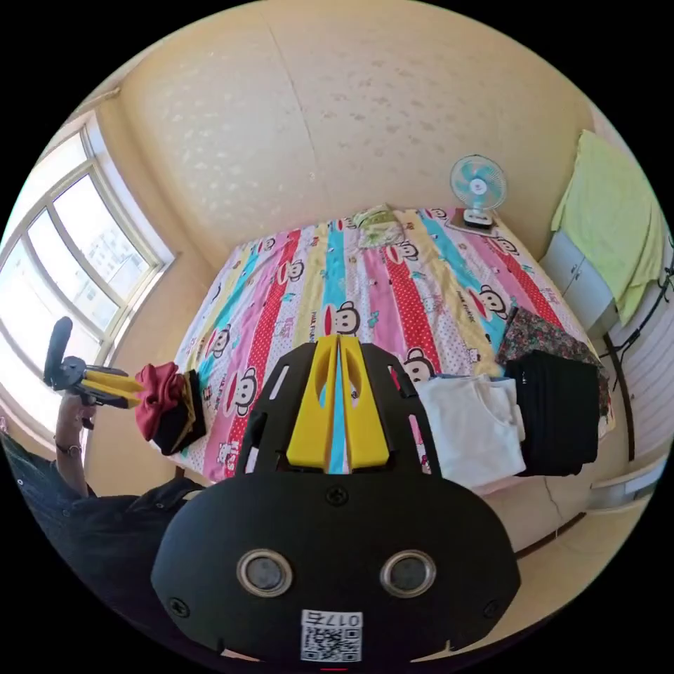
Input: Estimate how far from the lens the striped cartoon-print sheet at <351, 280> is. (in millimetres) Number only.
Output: 940
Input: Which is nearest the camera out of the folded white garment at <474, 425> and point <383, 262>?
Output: folded white garment at <474, 425>
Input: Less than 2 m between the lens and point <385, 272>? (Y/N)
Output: Y
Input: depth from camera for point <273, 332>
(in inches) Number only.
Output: 34.4
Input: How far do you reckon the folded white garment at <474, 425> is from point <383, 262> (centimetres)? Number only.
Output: 85.6
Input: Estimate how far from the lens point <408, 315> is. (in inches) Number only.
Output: 29.3
